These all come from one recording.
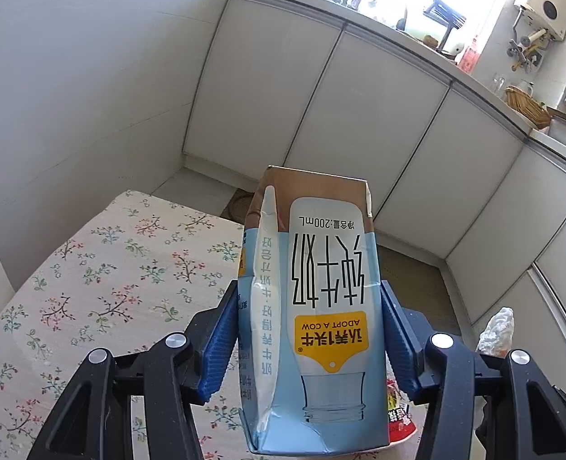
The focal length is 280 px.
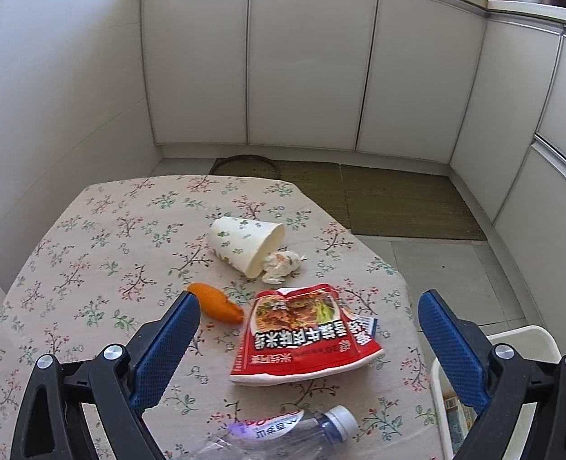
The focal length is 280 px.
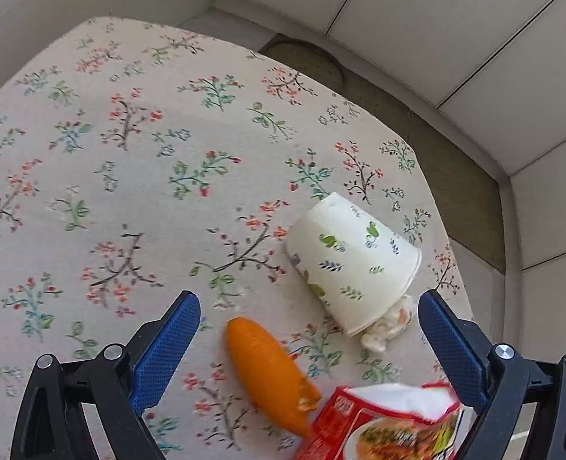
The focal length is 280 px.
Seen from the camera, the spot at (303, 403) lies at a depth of 13.8 centimeters.
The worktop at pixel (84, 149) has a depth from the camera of 16.3 centimeters.
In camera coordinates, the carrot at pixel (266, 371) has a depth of 14.2 centimeters.
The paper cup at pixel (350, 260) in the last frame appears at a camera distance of 16.7 centimeters.
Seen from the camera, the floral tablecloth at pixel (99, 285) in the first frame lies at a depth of 31.5 centimeters.
